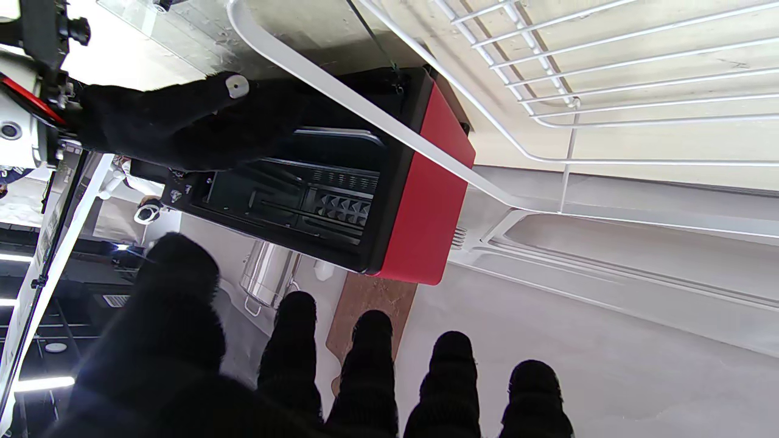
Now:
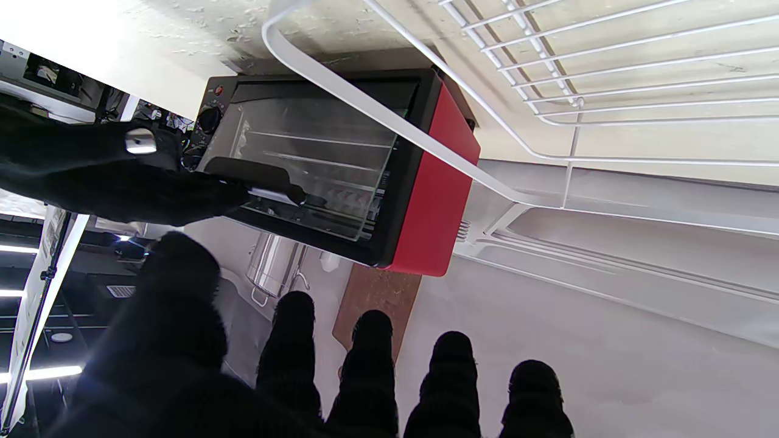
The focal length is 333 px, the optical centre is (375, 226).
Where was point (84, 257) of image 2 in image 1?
[81, 266]
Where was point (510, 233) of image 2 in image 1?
[508, 240]
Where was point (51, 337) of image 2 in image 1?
[45, 347]
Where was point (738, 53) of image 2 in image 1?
[740, 46]
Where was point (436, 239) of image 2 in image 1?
[429, 245]
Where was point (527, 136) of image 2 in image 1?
[523, 139]
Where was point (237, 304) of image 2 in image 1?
[230, 313]
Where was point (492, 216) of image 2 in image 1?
[488, 223]
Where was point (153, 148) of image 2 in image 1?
moved
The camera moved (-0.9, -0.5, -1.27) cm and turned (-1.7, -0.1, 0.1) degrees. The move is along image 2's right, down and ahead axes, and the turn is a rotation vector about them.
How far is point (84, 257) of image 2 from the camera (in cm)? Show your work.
In image 1: (81, 266)
Lens distortion: small
Corrected for the turn = (81, 266) rotated by (1.7, 0.1, -0.1) degrees = (83, 256)
Parallax in x = 83 - 84 = -1 px, too small to triangulate
Depth ≈ 336.2 cm
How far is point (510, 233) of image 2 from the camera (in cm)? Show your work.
In image 1: (508, 240)
Lens distortion: small
Corrected for the turn = (508, 240) rotated by (1.7, 0.1, -0.1) degrees = (509, 230)
Parallax in y = 230 - 233 = -3 px, too small to triangulate
Depth ≈ 50.4 cm
